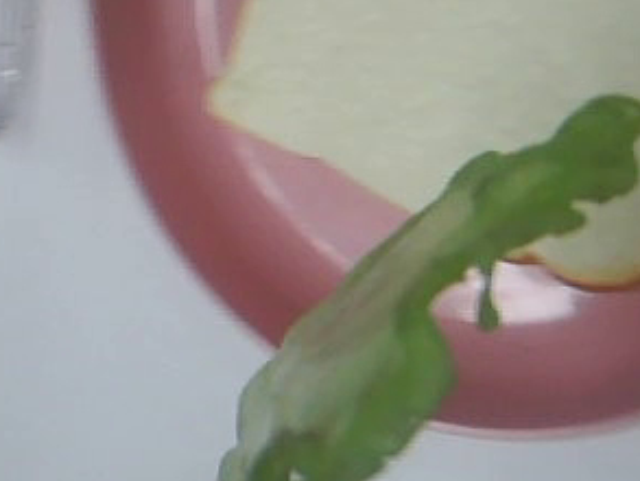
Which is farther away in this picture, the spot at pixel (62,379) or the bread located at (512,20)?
spot at pixel (62,379)
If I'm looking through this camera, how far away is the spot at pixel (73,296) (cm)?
37.4
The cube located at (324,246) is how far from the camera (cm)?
not visible
